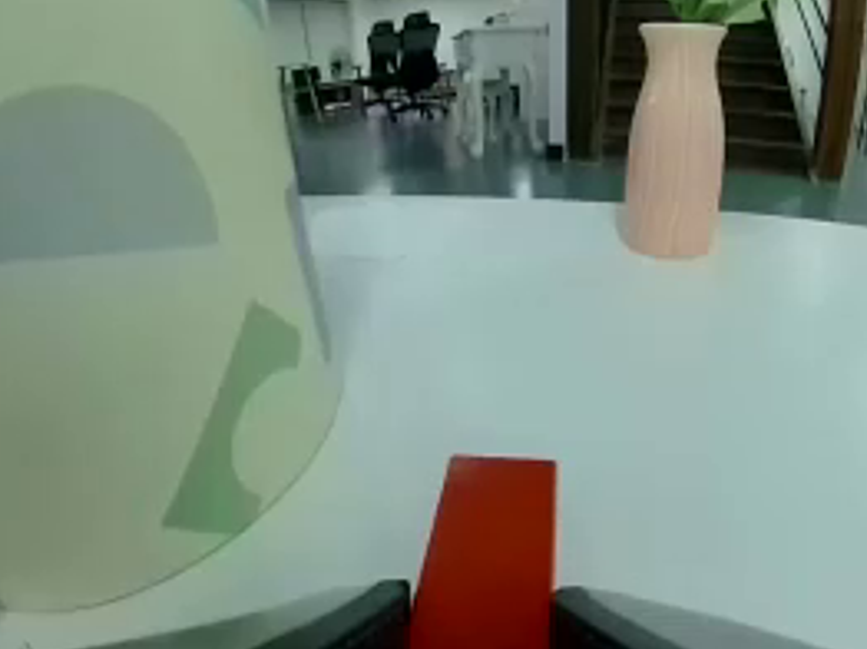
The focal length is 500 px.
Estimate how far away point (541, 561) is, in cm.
11.0
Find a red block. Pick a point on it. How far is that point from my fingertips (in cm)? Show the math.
Where the fingertips would meet: pixel (457, 582), depth: about 10.7 cm
Red block: pixel (491, 544), depth: about 11.3 cm
Ahead = object depth - fingertip depth = 11.3 - 10.7 = 0.6 cm
Right of the fingertips: about 0.8 cm
Down from the fingertips: about -0.7 cm
Total distance = sqrt(ahead^2 + right^2 + down^2) = sqrt(0.6^2 + 0.8^2 + (-0.7)^2) = 1.2 cm
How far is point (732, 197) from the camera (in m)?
2.022
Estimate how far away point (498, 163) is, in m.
2.618
